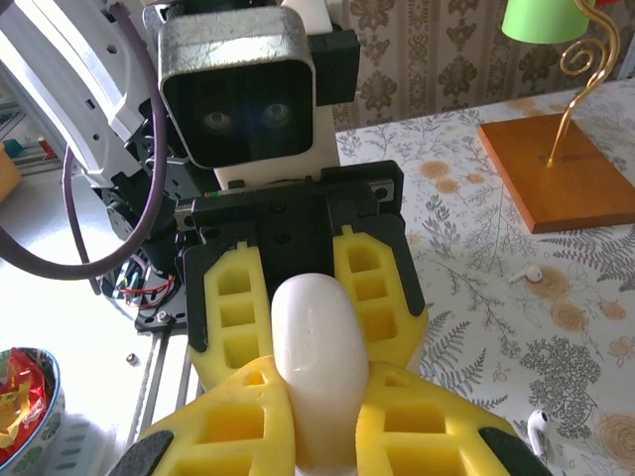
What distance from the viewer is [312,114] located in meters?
0.119

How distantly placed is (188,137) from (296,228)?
0.054m

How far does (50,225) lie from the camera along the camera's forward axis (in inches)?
23.33

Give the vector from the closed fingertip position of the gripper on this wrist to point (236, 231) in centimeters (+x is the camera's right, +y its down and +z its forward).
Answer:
(-3.2, -3.8, 5.0)

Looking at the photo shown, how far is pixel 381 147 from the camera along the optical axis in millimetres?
593

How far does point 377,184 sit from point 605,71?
1.268 feet

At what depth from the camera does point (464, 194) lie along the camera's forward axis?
488 millimetres

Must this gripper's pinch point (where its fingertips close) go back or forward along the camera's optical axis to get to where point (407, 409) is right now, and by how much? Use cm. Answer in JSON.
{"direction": "back", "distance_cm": 2.2}

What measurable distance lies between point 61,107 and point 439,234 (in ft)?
1.272

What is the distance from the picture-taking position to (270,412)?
0.229 feet

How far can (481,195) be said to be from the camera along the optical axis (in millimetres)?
482

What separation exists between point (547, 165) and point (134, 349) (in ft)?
1.718

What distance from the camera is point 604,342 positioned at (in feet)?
1.082

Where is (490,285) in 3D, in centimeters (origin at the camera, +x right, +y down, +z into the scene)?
(17.1, 4.8, 38.8)

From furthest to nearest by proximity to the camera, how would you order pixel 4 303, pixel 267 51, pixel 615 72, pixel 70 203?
pixel 615 72 → pixel 4 303 → pixel 70 203 → pixel 267 51

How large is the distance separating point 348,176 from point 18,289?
1.751 ft

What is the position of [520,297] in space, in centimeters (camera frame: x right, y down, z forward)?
(19.4, 5.8, 37.3)

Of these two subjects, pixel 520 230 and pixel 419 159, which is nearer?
pixel 520 230

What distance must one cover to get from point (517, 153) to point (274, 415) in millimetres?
528

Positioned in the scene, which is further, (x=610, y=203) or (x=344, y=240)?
(x=610, y=203)

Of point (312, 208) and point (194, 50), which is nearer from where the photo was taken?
point (194, 50)

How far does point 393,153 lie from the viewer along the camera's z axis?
22.72 inches

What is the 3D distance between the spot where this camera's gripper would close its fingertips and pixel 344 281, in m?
0.041

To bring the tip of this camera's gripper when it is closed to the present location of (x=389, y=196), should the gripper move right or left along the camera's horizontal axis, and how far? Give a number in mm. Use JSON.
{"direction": "right", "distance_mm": 29}

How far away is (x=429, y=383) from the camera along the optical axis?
0.259ft

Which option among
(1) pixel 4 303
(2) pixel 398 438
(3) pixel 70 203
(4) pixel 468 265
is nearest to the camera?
(2) pixel 398 438

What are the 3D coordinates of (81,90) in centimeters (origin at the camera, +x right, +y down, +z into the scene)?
(-20.0, -12.3, 32.1)
